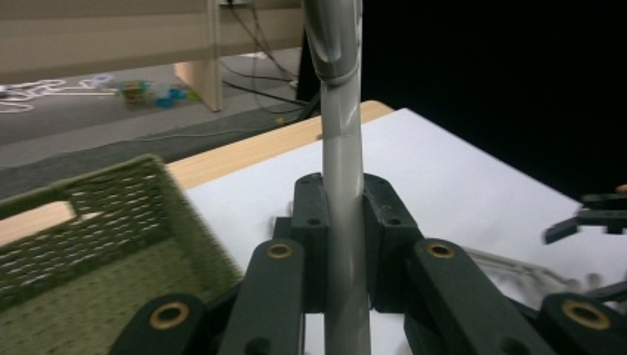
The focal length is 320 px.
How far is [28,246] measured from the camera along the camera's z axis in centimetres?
31.2

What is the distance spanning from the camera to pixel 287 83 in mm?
2132

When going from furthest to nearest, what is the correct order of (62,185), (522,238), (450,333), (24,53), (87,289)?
(24,53)
(522,238)
(87,289)
(62,185)
(450,333)

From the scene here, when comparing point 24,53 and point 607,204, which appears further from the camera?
point 24,53

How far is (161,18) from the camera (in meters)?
1.36

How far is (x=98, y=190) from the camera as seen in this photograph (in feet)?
1.08

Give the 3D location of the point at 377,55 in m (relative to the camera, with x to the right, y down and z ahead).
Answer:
(0.265, -0.507, 1.329)

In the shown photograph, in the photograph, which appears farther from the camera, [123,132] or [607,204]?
[123,132]

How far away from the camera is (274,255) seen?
2.80 inches

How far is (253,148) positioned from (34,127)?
58.20 inches

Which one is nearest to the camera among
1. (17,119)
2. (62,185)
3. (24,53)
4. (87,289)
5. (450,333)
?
(450,333)

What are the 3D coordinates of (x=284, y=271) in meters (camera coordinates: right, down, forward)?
(-0.006, 0.019, 0.065)

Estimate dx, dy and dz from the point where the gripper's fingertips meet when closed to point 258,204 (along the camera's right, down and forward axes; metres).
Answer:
(-0.093, 0.033, 0.367)

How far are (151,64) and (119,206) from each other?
1.34 metres

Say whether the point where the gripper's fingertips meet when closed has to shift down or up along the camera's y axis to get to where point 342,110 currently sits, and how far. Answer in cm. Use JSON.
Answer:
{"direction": "up", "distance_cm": 3.0}

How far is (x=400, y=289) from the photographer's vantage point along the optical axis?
81 mm

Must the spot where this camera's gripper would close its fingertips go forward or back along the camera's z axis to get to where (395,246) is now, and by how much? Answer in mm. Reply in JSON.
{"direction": "back", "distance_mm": 35}

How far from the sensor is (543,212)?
0.56 metres

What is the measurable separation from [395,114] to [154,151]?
1.16m

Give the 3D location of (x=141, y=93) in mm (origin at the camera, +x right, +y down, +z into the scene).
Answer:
(-933, -452, 1723)

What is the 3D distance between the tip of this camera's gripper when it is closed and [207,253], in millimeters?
229

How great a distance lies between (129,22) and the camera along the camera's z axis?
4.308 ft

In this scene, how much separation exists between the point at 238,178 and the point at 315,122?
10.26 inches

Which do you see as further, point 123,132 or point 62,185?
point 123,132

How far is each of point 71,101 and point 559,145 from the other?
2149 millimetres

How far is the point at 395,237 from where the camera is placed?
0.255ft

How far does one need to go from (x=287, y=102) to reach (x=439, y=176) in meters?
1.50
